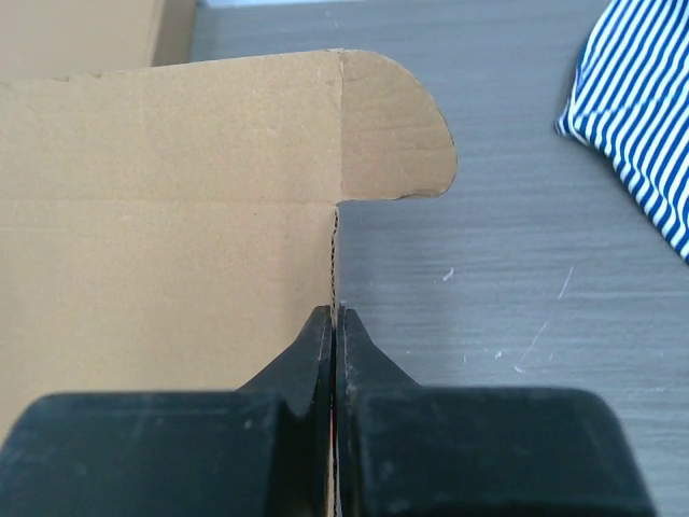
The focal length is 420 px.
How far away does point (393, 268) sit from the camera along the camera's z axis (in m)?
0.349

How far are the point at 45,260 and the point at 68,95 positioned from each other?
0.271 ft

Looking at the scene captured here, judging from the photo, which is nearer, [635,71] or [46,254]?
[46,254]

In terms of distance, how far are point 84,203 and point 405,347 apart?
0.771 feet

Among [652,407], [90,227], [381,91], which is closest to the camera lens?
[381,91]

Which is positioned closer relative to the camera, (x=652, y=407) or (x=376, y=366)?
(x=376, y=366)

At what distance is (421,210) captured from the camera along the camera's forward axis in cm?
36.3

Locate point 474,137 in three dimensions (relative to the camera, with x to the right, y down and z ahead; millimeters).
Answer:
(123, -114, 382)

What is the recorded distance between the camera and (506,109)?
38.8cm

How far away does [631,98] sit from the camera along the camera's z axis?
1.202ft

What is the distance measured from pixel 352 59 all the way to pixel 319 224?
6.4 centimetres

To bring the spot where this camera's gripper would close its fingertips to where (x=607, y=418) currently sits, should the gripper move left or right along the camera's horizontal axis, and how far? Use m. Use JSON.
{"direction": "right", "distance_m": 0.024}

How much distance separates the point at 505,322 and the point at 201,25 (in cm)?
42.8

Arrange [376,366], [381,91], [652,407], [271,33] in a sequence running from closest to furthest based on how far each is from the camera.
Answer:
[376,366]
[381,91]
[652,407]
[271,33]

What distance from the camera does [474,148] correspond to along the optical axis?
37.8cm

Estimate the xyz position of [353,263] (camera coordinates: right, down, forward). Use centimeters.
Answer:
(1.2, 0.0, 35.4)

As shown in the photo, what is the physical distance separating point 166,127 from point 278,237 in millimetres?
72

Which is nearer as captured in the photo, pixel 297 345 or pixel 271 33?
pixel 297 345

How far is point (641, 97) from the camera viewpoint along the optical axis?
366 millimetres

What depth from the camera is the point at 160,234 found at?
197mm

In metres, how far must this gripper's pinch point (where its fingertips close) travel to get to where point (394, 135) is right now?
0.071

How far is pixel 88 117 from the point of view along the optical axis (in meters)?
0.197

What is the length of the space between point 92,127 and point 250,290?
0.358 feet

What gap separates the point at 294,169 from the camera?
0.568 ft

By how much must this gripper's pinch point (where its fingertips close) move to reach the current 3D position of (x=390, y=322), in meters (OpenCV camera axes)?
(0.043, 0.029, 0.186)

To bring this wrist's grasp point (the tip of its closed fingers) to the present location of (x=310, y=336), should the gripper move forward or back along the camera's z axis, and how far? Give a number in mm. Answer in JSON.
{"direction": "back", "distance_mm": 37}

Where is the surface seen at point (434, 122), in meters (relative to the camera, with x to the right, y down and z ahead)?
(0.035, -0.052, 0.156)
